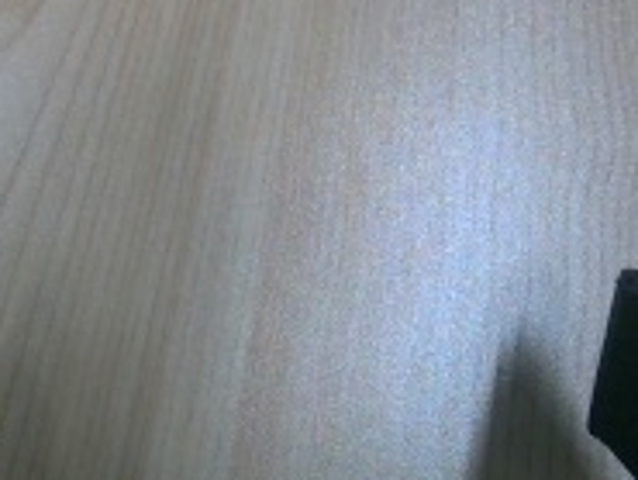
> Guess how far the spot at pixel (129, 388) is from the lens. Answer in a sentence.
The spot at pixel (129, 388) is at a depth of 10.1 centimeters.
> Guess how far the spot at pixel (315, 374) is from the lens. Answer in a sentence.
The spot at pixel (315, 374) is at a depth of 10.6 centimeters.
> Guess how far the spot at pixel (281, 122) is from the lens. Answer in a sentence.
The spot at pixel (281, 122) is at a depth of 11.9 centimeters.
